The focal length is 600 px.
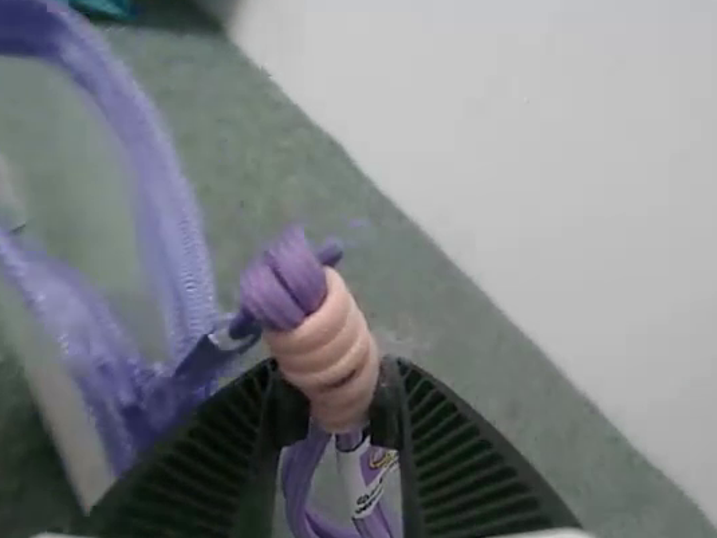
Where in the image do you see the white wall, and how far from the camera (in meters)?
[584, 128], 0.443 meters

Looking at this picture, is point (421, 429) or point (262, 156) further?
point (262, 156)

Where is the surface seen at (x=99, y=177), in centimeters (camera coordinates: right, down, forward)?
(-16.3, -5.8, 38.7)

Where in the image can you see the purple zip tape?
[161,216]

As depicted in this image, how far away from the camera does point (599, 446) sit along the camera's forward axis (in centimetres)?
45.8

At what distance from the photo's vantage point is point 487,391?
0.436m

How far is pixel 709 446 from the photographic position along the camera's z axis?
463mm

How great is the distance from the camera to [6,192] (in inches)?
13.63

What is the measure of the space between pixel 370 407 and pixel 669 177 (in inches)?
15.11

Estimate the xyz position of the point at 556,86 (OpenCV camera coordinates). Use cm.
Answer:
(14.9, -13.7, 44.5)

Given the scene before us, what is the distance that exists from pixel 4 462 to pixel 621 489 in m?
0.392

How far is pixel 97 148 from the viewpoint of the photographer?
401mm

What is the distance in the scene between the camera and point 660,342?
18.19 inches

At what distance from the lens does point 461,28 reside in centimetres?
47.3

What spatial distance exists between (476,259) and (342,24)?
0.241 meters

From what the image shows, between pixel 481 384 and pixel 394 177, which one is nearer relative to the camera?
pixel 481 384

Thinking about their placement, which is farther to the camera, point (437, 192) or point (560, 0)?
point (437, 192)

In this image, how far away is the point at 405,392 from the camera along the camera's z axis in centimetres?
11.5

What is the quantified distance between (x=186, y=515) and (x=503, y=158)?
447 millimetres
